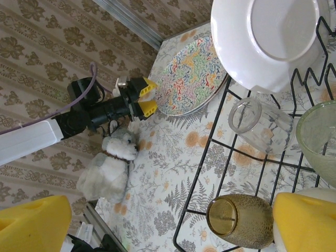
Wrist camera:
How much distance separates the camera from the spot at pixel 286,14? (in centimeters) 27.8
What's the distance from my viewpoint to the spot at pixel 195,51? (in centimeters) 59.9
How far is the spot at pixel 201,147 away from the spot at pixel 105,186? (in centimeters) 31.7
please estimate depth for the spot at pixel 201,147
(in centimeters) 47.2
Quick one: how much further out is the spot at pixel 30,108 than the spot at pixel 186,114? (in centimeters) 12.8
